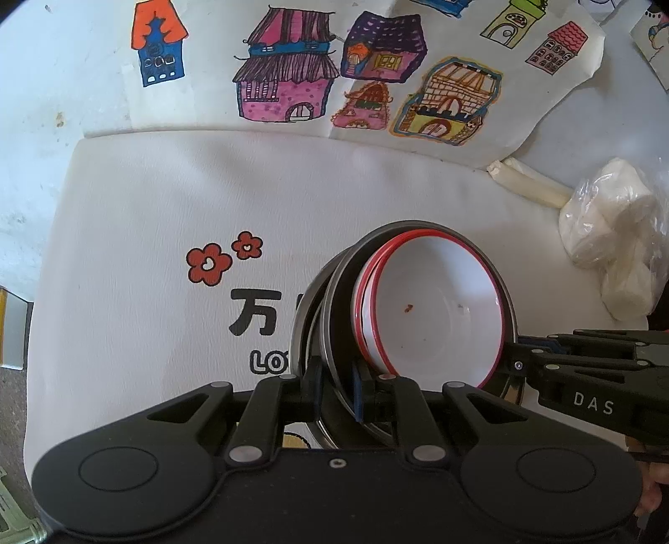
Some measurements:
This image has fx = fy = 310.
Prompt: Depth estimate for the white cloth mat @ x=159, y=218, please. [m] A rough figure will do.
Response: Depth: 0.20 m.

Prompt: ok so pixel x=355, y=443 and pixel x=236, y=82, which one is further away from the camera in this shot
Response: Pixel x=236, y=82, I'd say.

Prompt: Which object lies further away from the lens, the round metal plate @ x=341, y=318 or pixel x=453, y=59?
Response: Pixel x=453, y=59 is the farther one.

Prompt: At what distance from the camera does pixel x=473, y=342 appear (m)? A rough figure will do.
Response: Pixel x=473, y=342 sits about 0.16 m away.

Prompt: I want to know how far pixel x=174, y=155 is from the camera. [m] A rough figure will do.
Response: Around 0.21 m.

